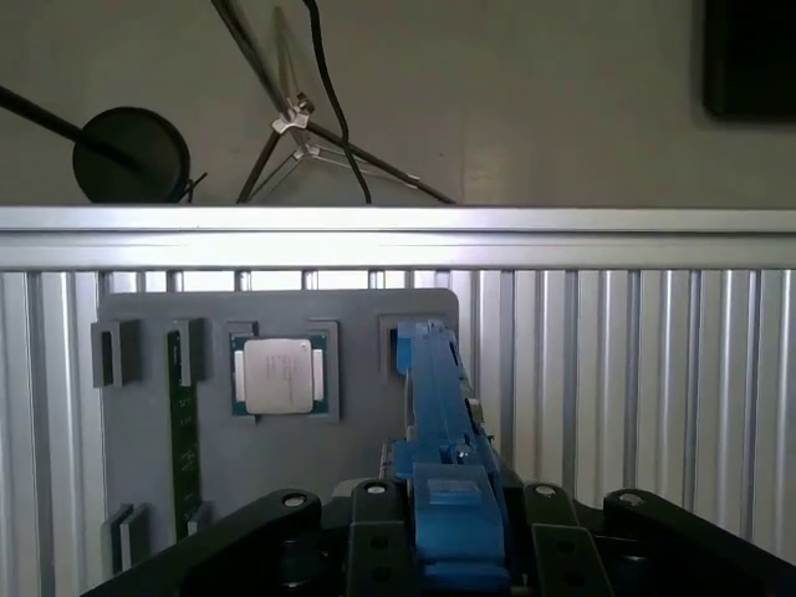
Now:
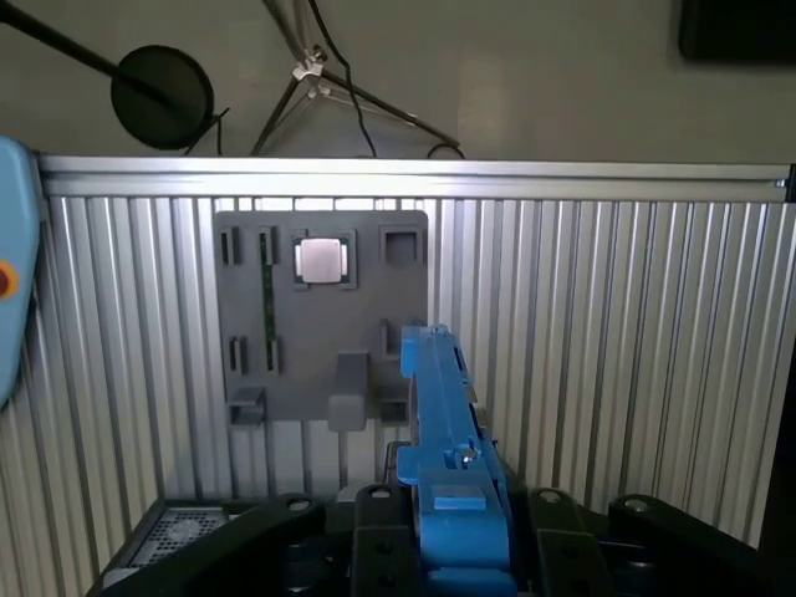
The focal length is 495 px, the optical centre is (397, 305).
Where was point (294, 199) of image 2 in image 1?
[237, 273]
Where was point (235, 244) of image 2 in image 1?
[128, 350]
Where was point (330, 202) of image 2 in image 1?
[297, 276]
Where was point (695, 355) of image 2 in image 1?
out of view
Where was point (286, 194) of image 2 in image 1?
[224, 265]
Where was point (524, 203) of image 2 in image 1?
[609, 274]
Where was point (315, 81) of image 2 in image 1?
[302, 138]
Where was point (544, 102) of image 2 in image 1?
[561, 164]
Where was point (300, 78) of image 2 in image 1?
[281, 132]
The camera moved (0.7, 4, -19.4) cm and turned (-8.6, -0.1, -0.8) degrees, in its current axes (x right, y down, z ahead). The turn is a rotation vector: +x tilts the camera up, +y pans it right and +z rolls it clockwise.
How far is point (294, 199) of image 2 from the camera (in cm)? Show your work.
Match in image 1: (237, 273)
Lens distortion: small
Without the rotation = (237, 273) rotated by (8.6, 0.1, 0.8) degrees = (235, 195)
Shift in x = 235 − 294 = -59 px
Pixels from centre = 235 − 397 = -162 px
Depth = (focal length × move right − pixels from centre × move ahead) / shift = (495 × 0.7 − (-162) × (-19.4)) / (-59) = (346.5 − 3142.8) / (-59) = -2796.3 / (-59) = 47.4 cm
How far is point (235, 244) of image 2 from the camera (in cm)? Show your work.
Match in image 1: (128, 350)
Lens distortion: small
Without the rotation = (128, 350) rotated by (8.6, 0.1, 0.8) degrees = (130, 272)
Shift in x = 130 − 235 = -105 px
Pixels from centre = 130 − 397 = -267 px
Depth = (focal length × move right − pixels from centre × move ahead) / shift = (495 × 0.7 − (-267) × (-19.4)) / (-105) = (346.5 − 5179.8) / (-105) = -4833.3 / (-105) = 46.0 cm
